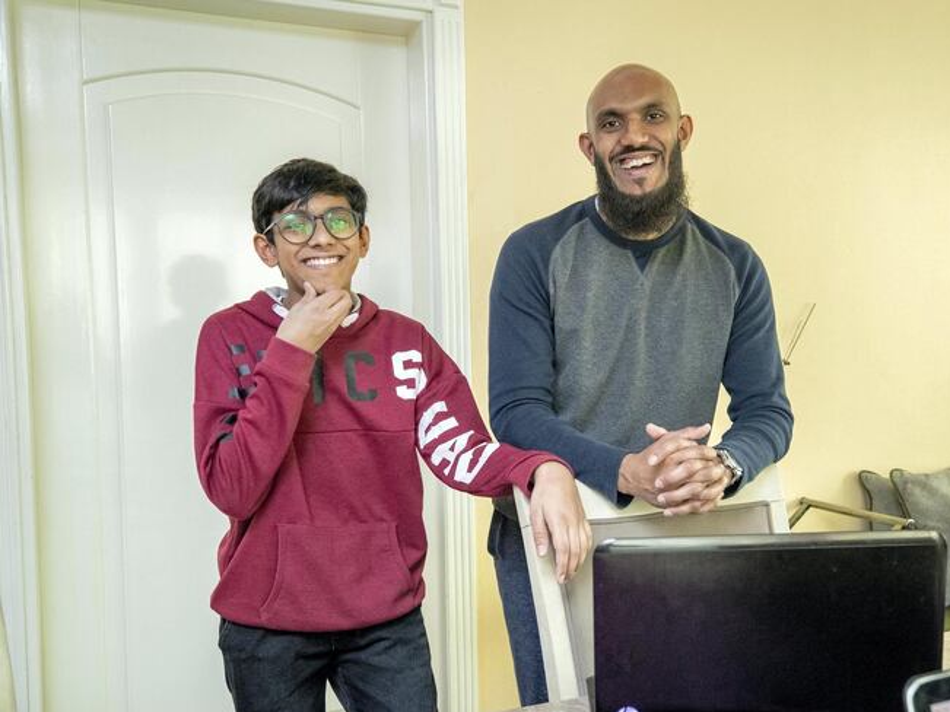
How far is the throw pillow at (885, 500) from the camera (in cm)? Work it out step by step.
Opposite edges: (871, 470), (885, 530)
Real size ≈ 20.8 cm
Apparent size = √((885 − 871)² + (530 − 470)²) = 62 px
Focal length ≈ 920 px
Distance from the camera = focal length × real size / apparent size = 920 × 20.8 / 62 = 308.6 cm
